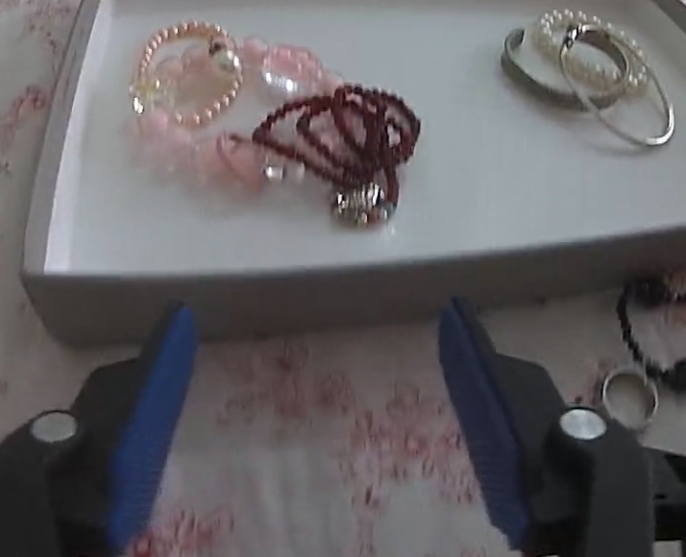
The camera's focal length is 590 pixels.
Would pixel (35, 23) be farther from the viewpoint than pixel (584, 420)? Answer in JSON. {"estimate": true}
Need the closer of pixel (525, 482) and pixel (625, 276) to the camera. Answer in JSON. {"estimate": "pixel (525, 482)"}
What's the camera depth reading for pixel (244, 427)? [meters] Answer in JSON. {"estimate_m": 0.152}
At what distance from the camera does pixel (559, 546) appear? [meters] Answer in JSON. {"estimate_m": 0.070}
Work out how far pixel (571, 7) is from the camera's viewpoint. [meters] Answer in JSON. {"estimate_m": 0.310}
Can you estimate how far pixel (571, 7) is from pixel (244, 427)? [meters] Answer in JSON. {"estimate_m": 0.303}
